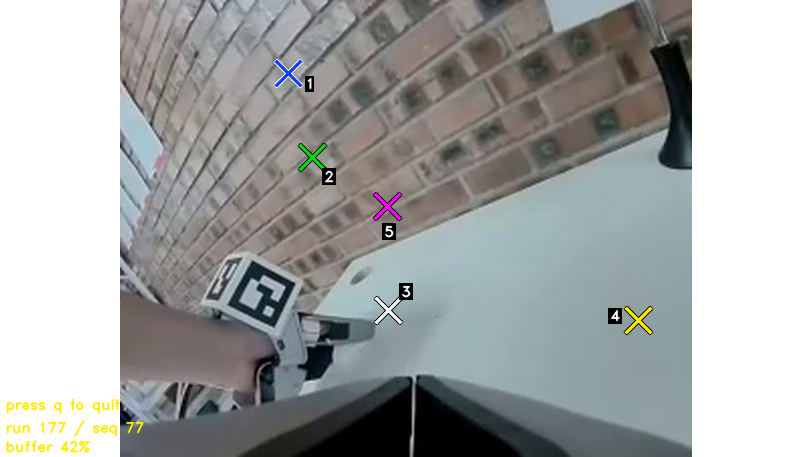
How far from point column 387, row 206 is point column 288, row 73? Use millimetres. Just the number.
334

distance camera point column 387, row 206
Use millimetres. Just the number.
631

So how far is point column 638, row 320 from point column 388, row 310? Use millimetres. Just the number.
324

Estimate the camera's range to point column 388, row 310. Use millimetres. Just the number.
440

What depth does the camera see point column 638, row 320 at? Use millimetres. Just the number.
192

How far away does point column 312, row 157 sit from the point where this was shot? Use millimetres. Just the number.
634

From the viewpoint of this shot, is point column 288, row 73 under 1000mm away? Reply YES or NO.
YES.

